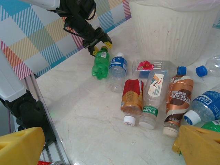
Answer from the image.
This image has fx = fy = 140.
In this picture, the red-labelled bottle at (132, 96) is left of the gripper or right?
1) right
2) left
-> 1) right
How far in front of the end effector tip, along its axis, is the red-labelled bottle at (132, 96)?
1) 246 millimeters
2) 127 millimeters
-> 1) 246 millimeters
